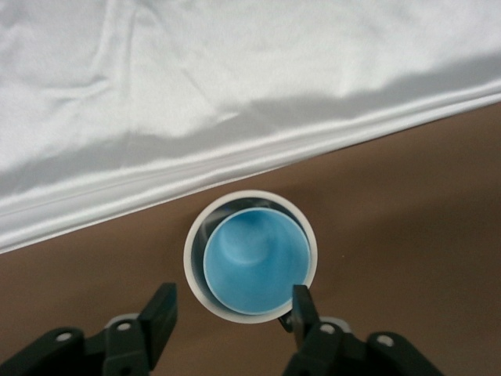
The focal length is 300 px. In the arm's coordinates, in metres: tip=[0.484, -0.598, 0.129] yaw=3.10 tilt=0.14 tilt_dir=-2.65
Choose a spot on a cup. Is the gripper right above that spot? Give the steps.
Cup: pixel (254, 260)
Where the gripper would land: (228, 265)
Gap right in the picture ≈ 0.023 m
Gap up in the picture ≈ 0.000 m
Picture right, in the arm's axes = (cos(yaw), sin(yaw)) = (cos(3.10), sin(3.10)) = (-0.999, 0.042)
Picture up, in the arm's axes = (-sin(yaw), cos(yaw)) = (-0.042, -0.999)
Move = gap right · picture right + gap up · picture up = 0.023 · (-0.999, 0.042) + 0.000 · (-0.042, -0.999) = (-0.023, 0.001) m
Goal = tip + move = (0.484, -0.598) + (-0.023, 0.001) = (0.461, -0.597) m
Distance to move = √((-0.023)² + 0.001²) = 0.023 m
Lined up (within 0.02 m)? 0.023 ≥ 0.02, so no
